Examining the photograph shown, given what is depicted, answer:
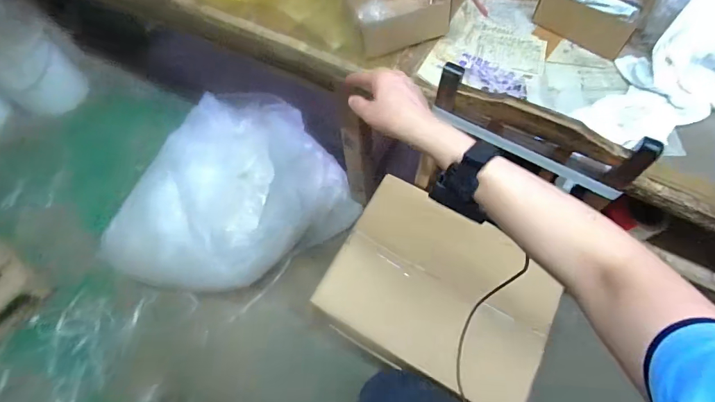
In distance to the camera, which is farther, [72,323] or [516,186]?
[72,323]

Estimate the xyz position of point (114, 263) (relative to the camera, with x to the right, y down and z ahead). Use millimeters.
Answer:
(-846, 216, 1514)

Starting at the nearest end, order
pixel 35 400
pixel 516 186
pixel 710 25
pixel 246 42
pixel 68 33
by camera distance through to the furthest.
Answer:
pixel 516 186 < pixel 710 25 < pixel 246 42 < pixel 35 400 < pixel 68 33

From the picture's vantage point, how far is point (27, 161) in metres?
1.871

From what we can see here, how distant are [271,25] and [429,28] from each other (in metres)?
0.350

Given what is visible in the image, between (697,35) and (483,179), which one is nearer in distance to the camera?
(483,179)

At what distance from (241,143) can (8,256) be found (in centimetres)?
89.9

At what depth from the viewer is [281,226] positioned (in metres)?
1.269

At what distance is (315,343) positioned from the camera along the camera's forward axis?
1433mm

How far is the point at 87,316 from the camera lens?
5.104 ft

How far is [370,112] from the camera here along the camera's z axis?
46.9 centimetres

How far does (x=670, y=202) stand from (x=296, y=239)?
3.410 feet

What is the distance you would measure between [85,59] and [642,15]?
2.110m

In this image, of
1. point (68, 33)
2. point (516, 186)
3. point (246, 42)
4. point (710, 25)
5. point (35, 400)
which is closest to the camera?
point (516, 186)

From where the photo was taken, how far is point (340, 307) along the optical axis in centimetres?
87.1

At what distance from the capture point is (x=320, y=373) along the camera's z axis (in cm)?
140.7

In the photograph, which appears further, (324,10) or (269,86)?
(269,86)

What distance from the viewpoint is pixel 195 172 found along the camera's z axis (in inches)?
59.00

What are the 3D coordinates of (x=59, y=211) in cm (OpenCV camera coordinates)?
(-120.5, 3.8, 176.0)

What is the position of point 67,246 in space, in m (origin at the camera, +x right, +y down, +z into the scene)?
(-1.118, 0.171, 1.686)

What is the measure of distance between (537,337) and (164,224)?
1.215 meters

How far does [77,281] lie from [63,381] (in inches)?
13.40

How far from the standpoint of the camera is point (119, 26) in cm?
185.9
